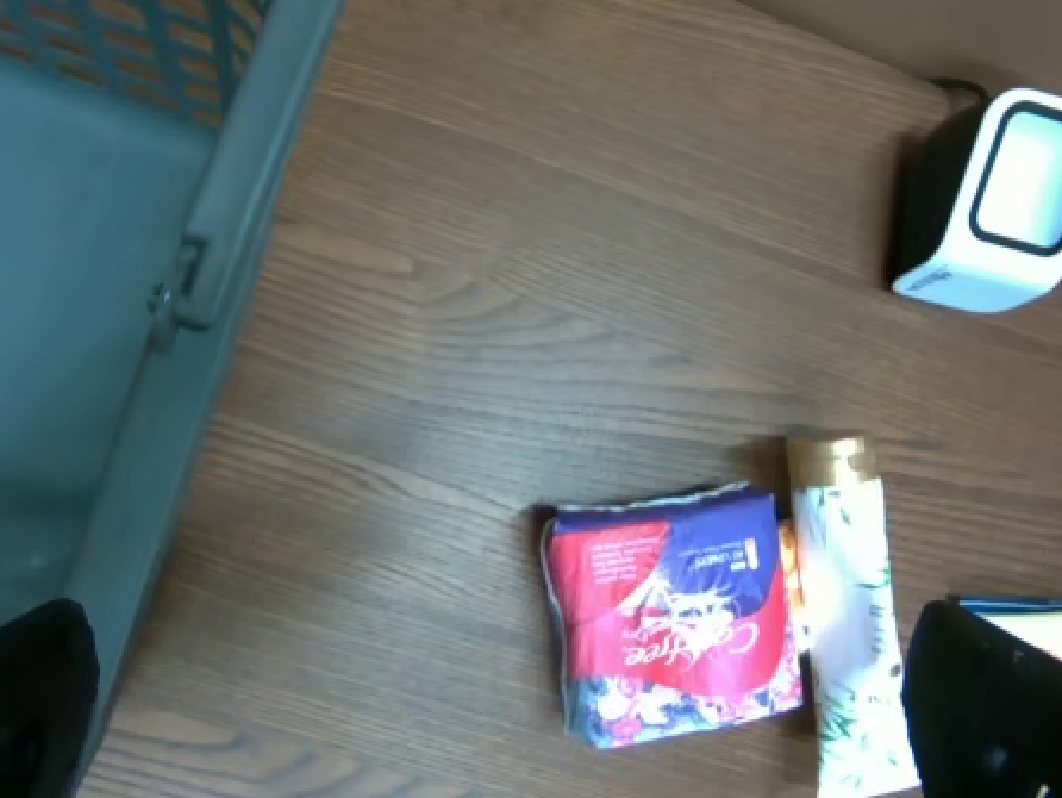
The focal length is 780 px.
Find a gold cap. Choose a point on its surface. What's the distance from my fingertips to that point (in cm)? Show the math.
Where the fingertips would meet: at (479, 645), depth: about 9.5 cm
Gold cap: at (829, 460), depth: about 44.0 cm
Ahead = object depth - fingertip depth = 44.0 - 9.5 = 34.5 cm
Right of the fingertips: about 19.6 cm
Down from the fingertips: about 1.7 cm
Straight-line distance = sqrt(ahead^2 + right^2 + down^2) = sqrt(34.5^2 + 19.6^2 + 1.7^2) = 39.7 cm
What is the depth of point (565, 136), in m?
0.50
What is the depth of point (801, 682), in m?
0.43
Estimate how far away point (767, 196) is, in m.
0.52
